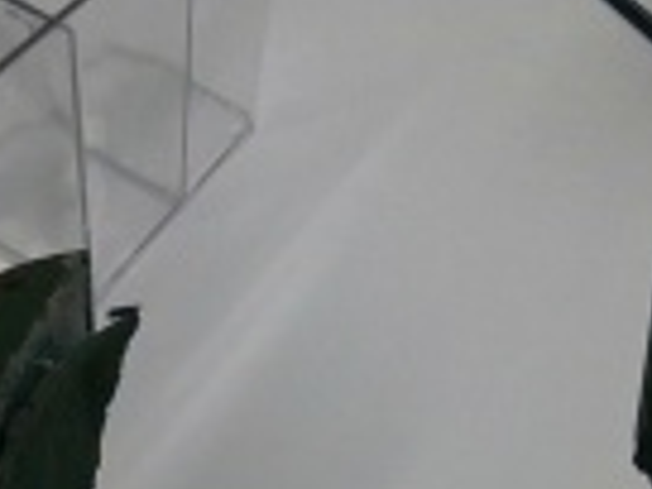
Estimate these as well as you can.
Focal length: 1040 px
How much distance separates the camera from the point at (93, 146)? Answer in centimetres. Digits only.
22.7
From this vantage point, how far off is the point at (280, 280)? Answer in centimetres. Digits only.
28.7
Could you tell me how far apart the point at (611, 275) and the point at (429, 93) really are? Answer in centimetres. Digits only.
8.3
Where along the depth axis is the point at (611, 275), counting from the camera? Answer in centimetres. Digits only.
30.4
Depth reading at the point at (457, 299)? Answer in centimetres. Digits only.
29.1
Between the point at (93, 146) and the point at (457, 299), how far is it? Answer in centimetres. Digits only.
11.5
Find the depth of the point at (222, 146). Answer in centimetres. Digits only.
30.4
